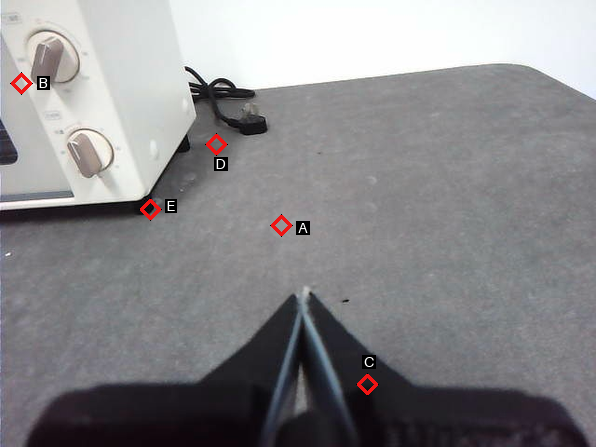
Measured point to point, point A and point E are 136 mm apart.
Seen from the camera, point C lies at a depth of 79 mm.
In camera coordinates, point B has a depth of 323 mm.
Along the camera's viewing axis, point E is 412 mm out.
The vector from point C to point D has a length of 502 mm.
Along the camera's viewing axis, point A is 378 mm out.
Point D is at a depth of 546 mm.
